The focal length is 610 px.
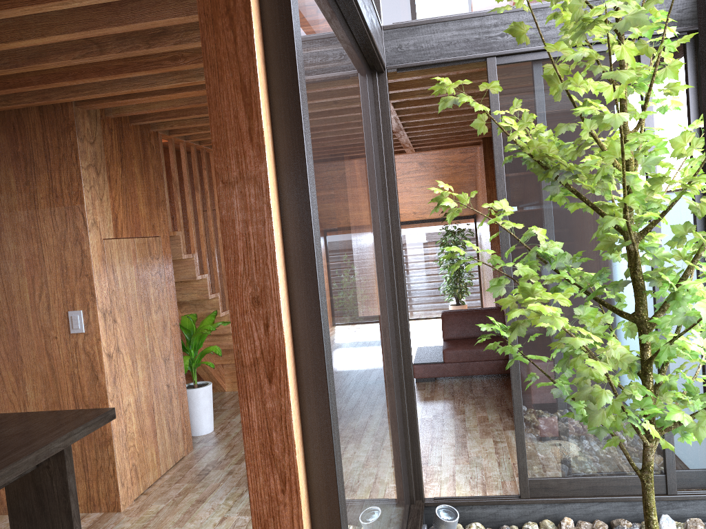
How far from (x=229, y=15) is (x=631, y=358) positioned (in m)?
1.45

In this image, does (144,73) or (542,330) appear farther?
(542,330)

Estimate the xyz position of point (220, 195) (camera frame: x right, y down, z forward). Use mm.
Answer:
(-259, -131, 1114)

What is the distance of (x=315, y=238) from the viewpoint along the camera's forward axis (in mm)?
1163

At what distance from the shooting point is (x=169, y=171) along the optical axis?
20.7 ft

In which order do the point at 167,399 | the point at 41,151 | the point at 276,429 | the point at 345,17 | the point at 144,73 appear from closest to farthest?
the point at 276,429, the point at 345,17, the point at 144,73, the point at 41,151, the point at 167,399

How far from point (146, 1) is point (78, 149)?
56.1 inches

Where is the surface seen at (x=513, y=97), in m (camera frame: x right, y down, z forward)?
(0.75, -0.85, 3.06)

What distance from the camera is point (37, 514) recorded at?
9.62 ft

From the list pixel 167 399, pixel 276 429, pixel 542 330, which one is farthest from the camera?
pixel 167 399

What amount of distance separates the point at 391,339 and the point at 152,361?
1811mm

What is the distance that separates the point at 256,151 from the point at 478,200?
7.21 m

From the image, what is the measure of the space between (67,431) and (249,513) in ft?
3.68

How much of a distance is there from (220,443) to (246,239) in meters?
3.77

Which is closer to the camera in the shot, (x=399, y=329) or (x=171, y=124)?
(x=399, y=329)

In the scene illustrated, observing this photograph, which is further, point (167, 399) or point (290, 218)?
point (167, 399)

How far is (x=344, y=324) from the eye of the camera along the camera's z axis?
178 cm

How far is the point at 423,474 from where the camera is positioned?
11.9ft

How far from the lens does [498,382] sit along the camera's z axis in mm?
5495

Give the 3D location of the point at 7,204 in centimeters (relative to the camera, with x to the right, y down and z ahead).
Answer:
(-200, -36, 344)

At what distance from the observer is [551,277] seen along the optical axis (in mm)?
2132

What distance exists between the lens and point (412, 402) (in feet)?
10.5

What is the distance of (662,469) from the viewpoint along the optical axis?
3089 mm
